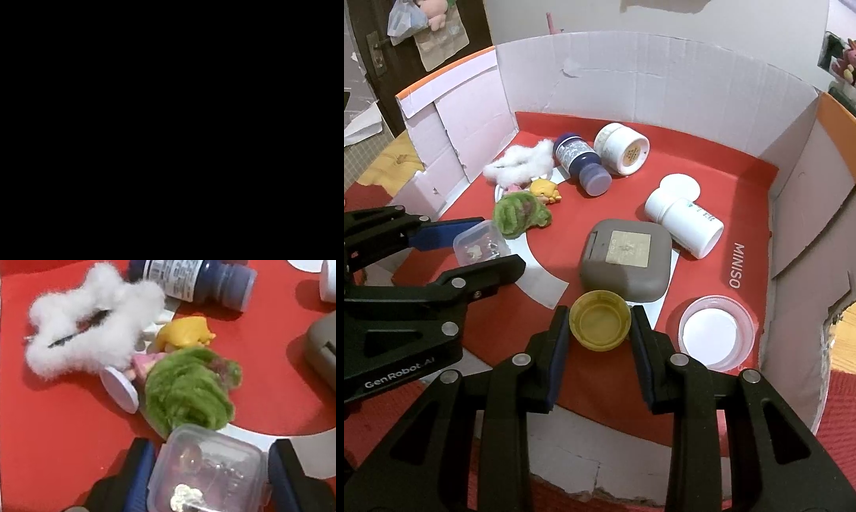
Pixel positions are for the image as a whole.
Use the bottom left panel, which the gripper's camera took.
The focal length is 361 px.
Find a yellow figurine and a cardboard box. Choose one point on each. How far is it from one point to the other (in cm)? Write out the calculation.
Yellow figurine: at (184, 332), depth ≈ 13.7 cm
Cardboard box: at (70, 479), depth ≈ 12.1 cm
Gap in the image plane ≈ 6.9 cm
Depth gap = 13.7 - 12.1 = 1.6 cm
Distance = √(gap in the image plane² + depth gap²) = √(6.9² + 1.6²) = 7.1 cm
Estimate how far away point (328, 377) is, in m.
0.14
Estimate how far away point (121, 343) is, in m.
0.13
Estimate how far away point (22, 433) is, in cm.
13.0
